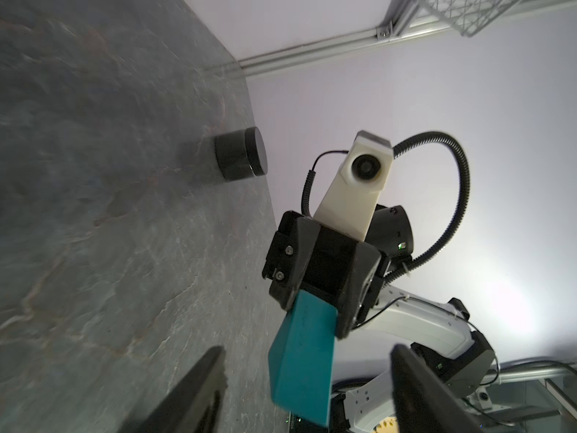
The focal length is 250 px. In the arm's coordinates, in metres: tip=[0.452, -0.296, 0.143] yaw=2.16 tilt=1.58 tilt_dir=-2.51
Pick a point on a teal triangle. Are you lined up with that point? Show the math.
Teal triangle: pixel (301, 366)
Where the gripper would land if lowered vertically: (28, 409)
Error right in the image ~ 0.021 m
Error up in the image ~ 0.013 m
Image right, in the arm's axes = (cos(yaw), sin(yaw)) = (cos(2.16), sin(2.16)) = (-0.556, 0.831)
Image up, in the arm's axes = (-sin(yaw), cos(yaw)) = (-0.831, -0.556)
Move = error right * image right + error up * image up = 0.021 * (-0.556, 0.831) + 0.013 * (-0.831, -0.556) = (-0.022, 0.010) m
New position = tip + move = (0.452, -0.296) + (-0.022, 0.010) = (0.430, -0.286) m
Distance to move = sqrt((-0.022)**2 + 0.010**2) = 0.024 m
Lined up (within 0.02 m)? 0.024 >= 0.02, so no
